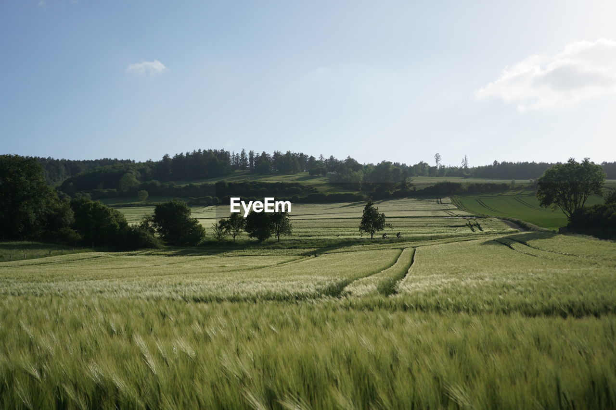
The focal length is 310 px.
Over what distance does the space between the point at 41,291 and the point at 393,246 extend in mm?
41742

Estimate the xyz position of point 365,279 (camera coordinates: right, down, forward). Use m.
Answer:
(2.46, 3.18, 13.23)

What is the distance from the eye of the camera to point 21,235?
50.0m

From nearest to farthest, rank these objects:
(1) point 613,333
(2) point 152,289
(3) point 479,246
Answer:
1. (1) point 613,333
2. (2) point 152,289
3. (3) point 479,246

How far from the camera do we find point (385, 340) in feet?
10.4

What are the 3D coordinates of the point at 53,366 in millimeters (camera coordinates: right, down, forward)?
(-2166, 1377, 2658)

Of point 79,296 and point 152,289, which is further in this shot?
point 152,289

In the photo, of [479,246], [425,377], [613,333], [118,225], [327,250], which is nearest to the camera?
[425,377]

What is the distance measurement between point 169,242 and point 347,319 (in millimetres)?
63862

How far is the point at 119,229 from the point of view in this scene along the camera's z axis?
56750 millimetres

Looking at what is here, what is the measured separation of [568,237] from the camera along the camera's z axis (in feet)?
135

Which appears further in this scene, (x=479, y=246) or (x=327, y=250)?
(x=327, y=250)

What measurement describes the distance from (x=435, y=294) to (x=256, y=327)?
17.1ft

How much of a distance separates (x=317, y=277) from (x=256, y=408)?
1290 cm

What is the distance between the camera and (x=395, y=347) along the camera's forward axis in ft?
9.35

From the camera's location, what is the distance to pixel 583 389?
181 centimetres

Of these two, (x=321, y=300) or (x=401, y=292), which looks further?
(x=401, y=292)

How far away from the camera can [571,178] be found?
5475cm

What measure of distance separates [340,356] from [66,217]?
6829cm

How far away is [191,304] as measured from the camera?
23.2 ft

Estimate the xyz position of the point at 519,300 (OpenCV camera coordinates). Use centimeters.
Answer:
(449, 204, 664)

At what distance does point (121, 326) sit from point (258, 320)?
1.95 metres

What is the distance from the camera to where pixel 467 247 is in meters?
37.6
